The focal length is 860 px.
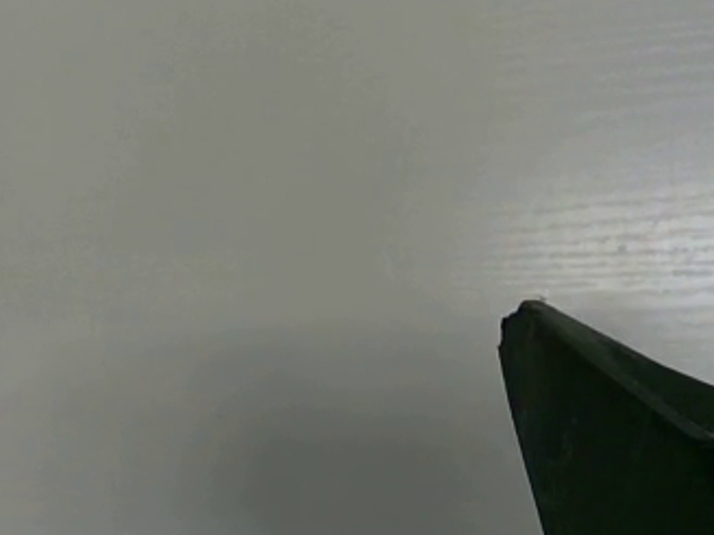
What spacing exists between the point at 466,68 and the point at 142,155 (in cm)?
12.4

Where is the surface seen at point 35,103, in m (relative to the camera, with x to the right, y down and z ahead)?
(-0.130, -0.066, 0.332)

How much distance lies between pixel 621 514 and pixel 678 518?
1.5cm

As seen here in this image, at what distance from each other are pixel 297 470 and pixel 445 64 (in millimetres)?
147

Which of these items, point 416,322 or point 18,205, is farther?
point 18,205

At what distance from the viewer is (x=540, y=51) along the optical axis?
0.937 ft

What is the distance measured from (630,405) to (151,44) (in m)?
0.26

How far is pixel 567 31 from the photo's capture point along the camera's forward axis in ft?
0.93

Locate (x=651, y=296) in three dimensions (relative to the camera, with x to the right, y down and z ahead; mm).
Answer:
(89, 8, 274)

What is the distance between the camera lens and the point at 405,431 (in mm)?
289

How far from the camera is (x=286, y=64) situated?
307 mm

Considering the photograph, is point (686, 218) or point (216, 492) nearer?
point (686, 218)

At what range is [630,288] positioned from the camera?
27.5 cm

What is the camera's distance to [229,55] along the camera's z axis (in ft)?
1.02

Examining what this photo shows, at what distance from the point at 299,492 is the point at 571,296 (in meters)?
0.11

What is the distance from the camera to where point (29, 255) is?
0.33 m

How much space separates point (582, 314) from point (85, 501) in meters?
0.19

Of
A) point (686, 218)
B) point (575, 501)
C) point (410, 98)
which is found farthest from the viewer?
point (410, 98)

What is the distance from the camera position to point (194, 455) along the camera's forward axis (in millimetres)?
307

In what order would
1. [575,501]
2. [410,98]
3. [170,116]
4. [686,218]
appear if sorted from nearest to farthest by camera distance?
[575,501]
[686,218]
[410,98]
[170,116]

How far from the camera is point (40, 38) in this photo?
334 millimetres

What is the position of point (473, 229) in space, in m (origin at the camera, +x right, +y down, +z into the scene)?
(0.038, -0.013, 0.287)

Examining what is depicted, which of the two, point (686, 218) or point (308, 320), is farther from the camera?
point (308, 320)
